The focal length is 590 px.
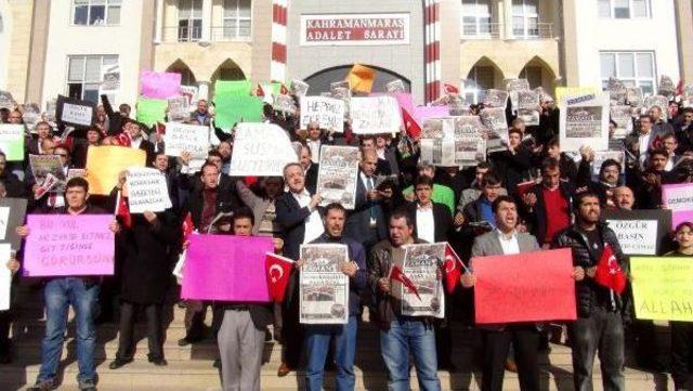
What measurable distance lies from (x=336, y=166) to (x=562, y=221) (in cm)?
255

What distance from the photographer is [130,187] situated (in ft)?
20.2

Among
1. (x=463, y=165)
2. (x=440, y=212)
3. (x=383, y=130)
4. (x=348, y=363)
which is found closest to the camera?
(x=348, y=363)

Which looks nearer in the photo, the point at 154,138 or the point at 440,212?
the point at 440,212

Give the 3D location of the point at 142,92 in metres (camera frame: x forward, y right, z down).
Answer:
(14.03, -4.82, -2.43)

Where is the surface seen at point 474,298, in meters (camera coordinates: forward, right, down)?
(5.32, 1.15, 0.92)

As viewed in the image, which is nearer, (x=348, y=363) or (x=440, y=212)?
(x=348, y=363)

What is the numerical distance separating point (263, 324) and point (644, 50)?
71.0 feet

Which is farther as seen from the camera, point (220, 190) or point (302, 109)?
point (302, 109)

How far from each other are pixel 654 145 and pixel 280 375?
6.55 m

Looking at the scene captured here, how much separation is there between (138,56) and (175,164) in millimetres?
14840

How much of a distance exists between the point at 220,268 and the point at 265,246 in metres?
0.45

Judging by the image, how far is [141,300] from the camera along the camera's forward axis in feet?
21.2

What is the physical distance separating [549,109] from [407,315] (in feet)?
21.5

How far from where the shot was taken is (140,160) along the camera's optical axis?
26.2 feet

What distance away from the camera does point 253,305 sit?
5.36m

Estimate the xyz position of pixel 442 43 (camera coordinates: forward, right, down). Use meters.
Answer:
(21.11, 3.40, -5.38)

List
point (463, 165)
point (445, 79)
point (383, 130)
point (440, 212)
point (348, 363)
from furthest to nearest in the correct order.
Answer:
point (445, 79) > point (383, 130) > point (463, 165) > point (440, 212) > point (348, 363)

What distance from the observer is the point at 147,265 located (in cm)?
661

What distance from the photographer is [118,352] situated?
21.4 feet

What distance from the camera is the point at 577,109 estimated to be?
784cm

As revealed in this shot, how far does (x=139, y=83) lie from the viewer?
863 inches

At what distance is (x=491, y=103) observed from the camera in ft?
36.7
